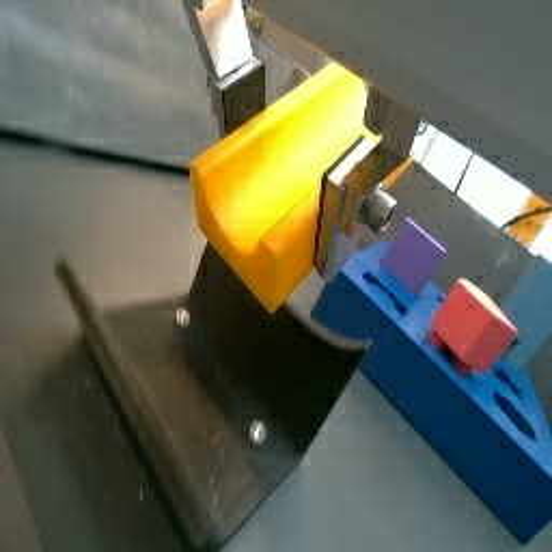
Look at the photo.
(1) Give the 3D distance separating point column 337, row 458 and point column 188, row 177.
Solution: It's about 303 mm.
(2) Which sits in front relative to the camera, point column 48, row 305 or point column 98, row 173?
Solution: That would be point column 48, row 305.
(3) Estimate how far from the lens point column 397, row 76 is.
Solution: Roughly 60 mm from the viewpoint.
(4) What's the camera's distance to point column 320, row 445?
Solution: 229 mm from the camera.
